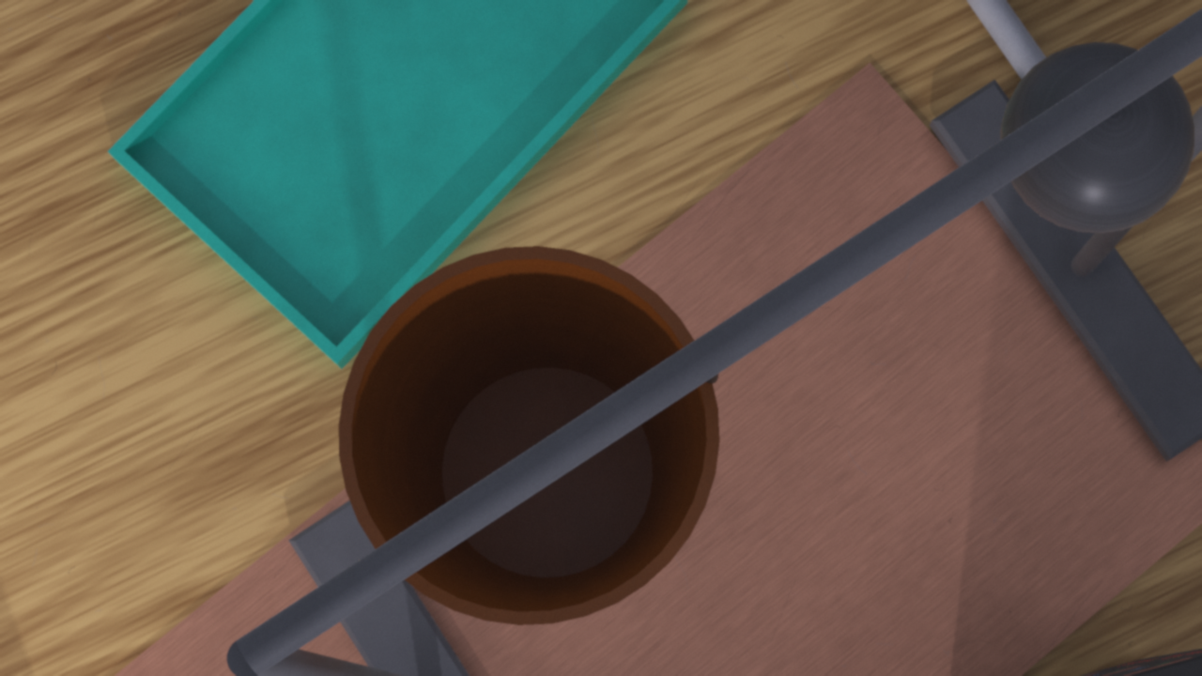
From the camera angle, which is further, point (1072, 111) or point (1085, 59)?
point (1085, 59)

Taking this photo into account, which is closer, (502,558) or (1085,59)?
(1085,59)

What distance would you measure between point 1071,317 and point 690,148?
163 mm

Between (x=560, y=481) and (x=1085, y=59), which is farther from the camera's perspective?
(x=560, y=481)

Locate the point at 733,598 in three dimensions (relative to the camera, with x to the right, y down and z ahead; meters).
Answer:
(0.051, 0.100, 0.924)

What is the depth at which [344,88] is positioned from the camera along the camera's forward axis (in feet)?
3.15

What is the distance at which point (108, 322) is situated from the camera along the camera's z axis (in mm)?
951

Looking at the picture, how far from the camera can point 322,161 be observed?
956mm

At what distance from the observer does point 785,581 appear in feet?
3.03

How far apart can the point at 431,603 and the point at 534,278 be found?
0.38 metres

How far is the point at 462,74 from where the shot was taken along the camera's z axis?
960 millimetres

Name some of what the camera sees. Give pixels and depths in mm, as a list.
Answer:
- ball (1110, 155): 552 mm

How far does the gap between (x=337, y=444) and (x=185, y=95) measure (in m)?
0.15

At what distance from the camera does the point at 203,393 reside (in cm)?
94.5

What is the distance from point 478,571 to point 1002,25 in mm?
437

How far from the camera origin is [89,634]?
0.93 meters

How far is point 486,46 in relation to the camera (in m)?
0.96

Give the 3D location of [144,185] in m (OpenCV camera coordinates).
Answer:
(-0.179, -0.060, 0.945)
